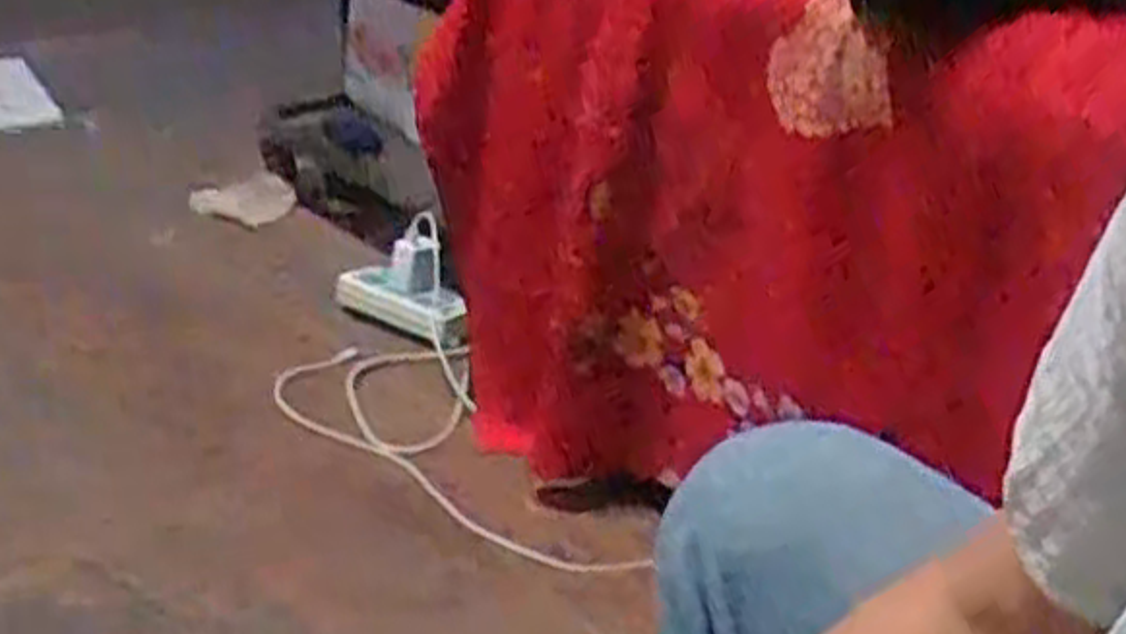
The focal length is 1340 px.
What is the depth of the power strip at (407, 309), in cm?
150.5
